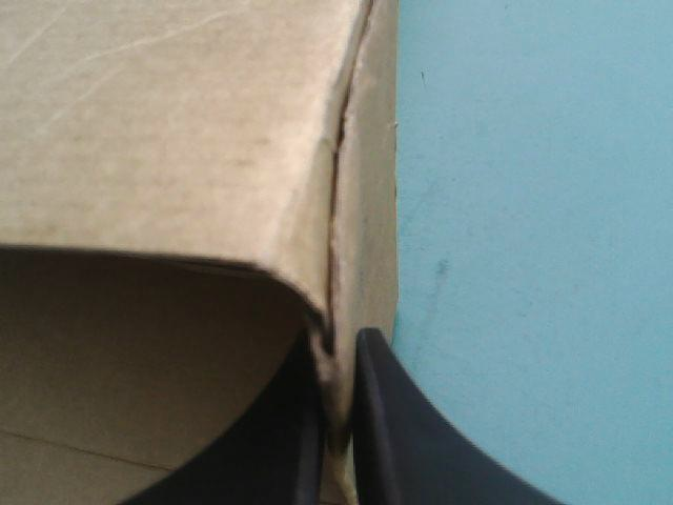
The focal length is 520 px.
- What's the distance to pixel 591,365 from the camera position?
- around 24.9 centimetres
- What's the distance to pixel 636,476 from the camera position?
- around 22.6 centimetres
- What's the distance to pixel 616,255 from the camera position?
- around 27.4 centimetres
